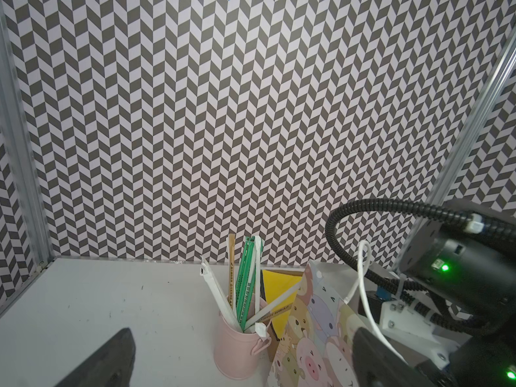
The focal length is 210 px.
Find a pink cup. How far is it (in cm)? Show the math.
Pixel: (237, 347)
Edge pixels: (215, 341), (257, 361)
Size in pixels = sqrt((257 - 215)^2 + (361 - 341)^2) = 47 px
Actual size ≈ 8.3 cm
Depth = focal length * actual size / size in pixels = 210 * 8.3 / 47 = 37.1 cm
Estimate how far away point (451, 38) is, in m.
0.56
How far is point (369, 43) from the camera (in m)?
0.53
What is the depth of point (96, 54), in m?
0.47
